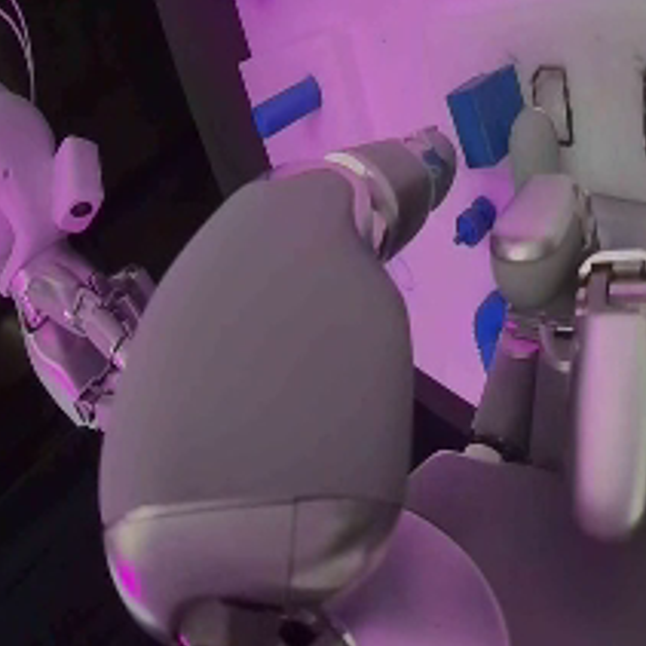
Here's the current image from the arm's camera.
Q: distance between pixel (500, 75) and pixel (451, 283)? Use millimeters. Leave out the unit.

134

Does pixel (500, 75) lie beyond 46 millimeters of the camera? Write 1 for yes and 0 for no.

1

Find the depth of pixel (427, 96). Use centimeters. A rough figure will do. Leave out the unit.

17

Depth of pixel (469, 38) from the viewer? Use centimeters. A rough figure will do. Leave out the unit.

13

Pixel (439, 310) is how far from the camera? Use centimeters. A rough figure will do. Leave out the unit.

27

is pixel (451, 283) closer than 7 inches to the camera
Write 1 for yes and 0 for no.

0

